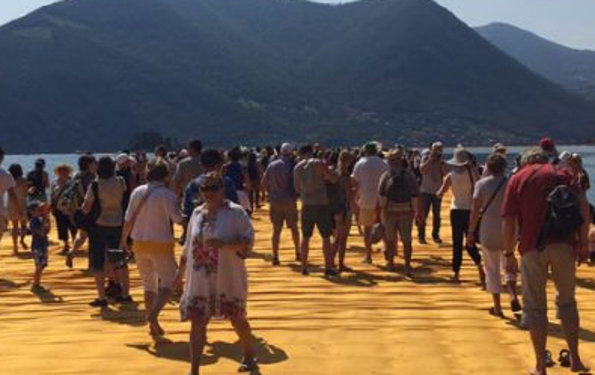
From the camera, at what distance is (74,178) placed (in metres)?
9.82

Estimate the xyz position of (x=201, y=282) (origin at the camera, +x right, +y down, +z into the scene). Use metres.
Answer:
(-0.72, 0.71, 5.23)

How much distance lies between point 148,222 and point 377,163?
4.54 m

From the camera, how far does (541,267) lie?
521 centimetres

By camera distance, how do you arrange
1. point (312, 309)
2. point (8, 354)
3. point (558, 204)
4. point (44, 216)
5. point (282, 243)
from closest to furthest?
point (558, 204), point (8, 354), point (312, 309), point (44, 216), point (282, 243)

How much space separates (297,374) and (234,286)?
37.4 inches

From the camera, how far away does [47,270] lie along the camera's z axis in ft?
37.0

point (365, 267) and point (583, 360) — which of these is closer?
point (583, 360)

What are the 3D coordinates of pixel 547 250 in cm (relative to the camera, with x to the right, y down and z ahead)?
(187, 47, 515)

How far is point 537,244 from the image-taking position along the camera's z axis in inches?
202

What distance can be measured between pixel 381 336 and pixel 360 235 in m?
8.31

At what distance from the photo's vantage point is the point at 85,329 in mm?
7232

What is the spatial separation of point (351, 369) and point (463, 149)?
169 inches

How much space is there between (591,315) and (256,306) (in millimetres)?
3731

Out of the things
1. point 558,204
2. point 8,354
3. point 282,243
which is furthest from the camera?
point 282,243

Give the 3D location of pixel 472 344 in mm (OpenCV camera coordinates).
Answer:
(1599, 1432, 6342)

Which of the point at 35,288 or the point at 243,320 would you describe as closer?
the point at 243,320

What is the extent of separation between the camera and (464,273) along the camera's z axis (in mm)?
10301

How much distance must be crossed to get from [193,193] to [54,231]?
10907mm

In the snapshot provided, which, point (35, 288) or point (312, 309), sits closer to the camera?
point (312, 309)

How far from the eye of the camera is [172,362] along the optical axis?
19.6 ft

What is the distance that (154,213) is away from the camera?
267 inches

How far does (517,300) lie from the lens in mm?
7729
